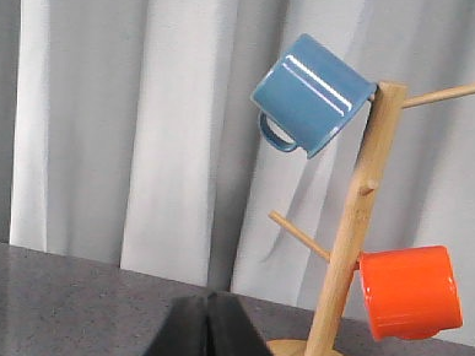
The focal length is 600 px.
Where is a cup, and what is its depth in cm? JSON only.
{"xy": [312, 92], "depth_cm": 43.3}
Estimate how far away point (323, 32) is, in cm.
56.6
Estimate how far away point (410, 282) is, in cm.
47.2
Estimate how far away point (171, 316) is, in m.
0.103
